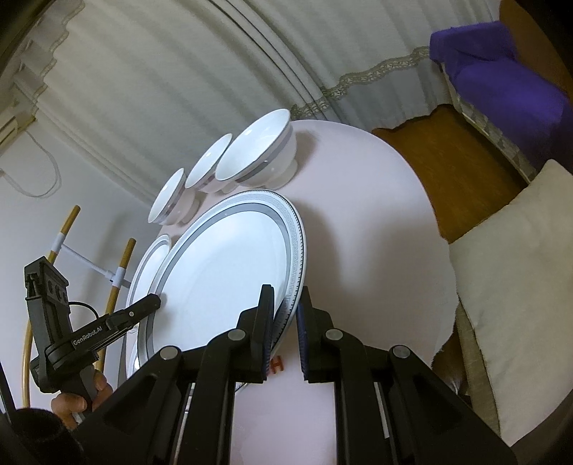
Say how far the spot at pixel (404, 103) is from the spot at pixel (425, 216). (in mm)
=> 1226 millimeters
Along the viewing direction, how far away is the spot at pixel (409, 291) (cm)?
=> 11.9 centimeters
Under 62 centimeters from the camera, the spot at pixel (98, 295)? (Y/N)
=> N
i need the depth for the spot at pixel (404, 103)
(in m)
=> 0.935 meters
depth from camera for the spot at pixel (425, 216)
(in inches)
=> 5.3 inches
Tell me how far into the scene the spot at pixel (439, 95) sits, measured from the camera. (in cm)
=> 82.8 centimeters
